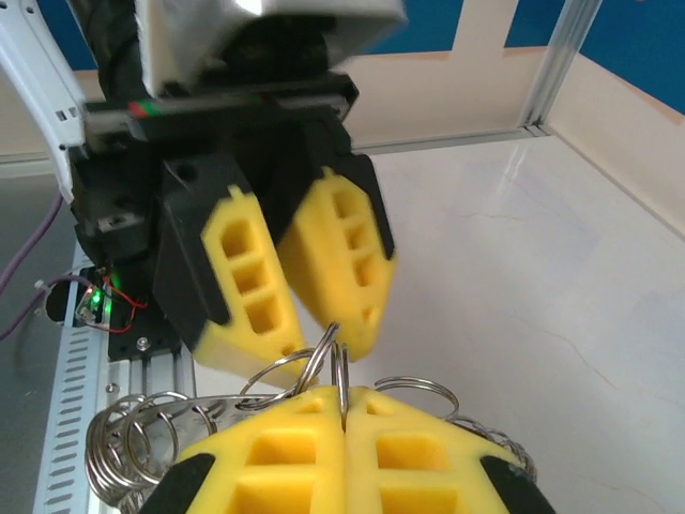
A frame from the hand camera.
Which of these two is further from the camera: point <56, 337>, point <567, 127>? Use a full sentence.
Between point <56, 337> and point <567, 127>, the one lying at greater depth is point <567, 127>.
Distance from point <600, 51> to point <603, 354>? In millimetres, please. Use a full sentence.
As the crow flies, point <603, 354> to point <600, 51> is 570 millimetres.
How far is point <32, 351> from point <567, 127>? In millimetres, please. Use a full sentence.
As the crow flies, point <32, 351> to point <567, 127> is 942 millimetres.
